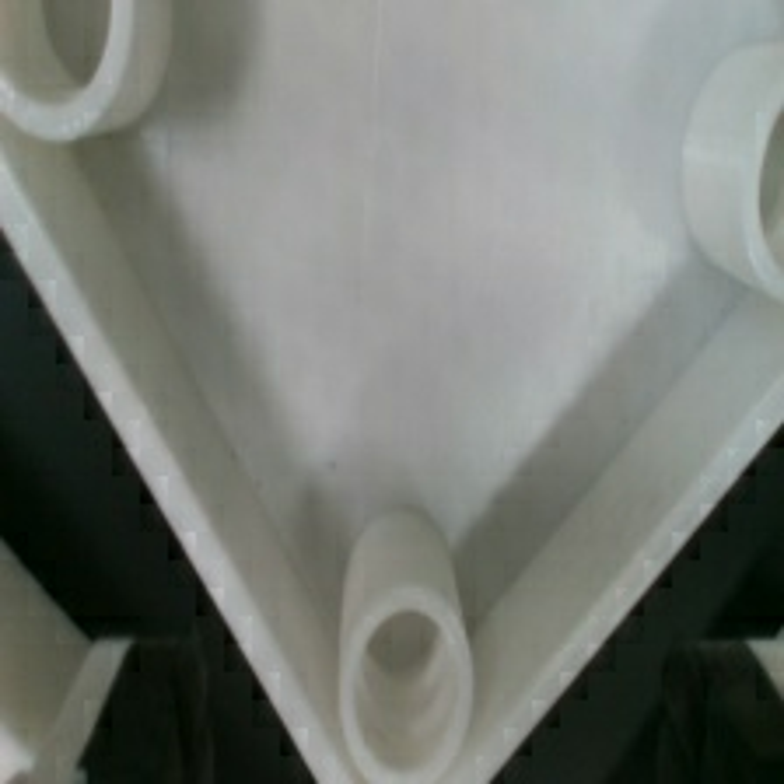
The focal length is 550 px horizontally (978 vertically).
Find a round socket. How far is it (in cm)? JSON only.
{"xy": [407, 649], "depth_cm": 16.5}
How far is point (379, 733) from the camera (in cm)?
16.1
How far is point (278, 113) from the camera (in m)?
0.137
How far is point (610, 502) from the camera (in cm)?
15.7
